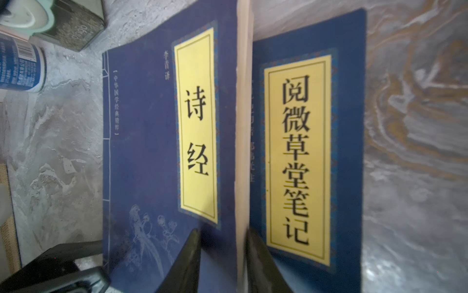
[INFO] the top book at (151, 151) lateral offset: left by 5.5 cm
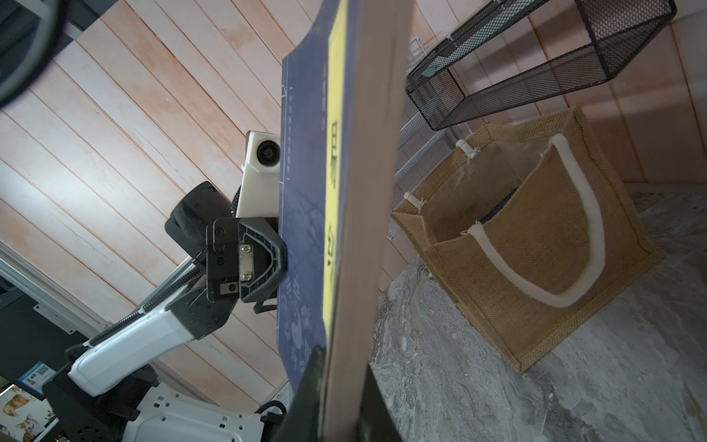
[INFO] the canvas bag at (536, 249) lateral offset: right by 25.8 cm
